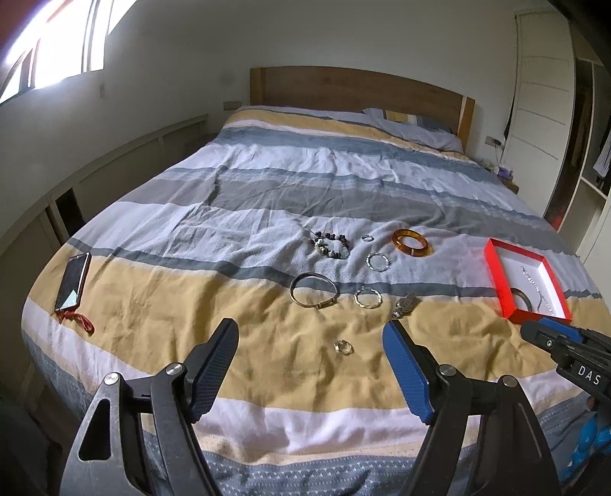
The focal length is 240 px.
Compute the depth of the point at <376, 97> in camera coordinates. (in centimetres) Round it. 145 centimetres.
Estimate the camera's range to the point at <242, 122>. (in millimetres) 1219 millimetres.
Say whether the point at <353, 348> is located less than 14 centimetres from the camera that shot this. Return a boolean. False
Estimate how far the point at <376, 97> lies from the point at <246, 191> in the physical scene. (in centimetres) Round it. 155 centimetres.
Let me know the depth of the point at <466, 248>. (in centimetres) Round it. 45 centimetres.
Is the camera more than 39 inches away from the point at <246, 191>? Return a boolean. False
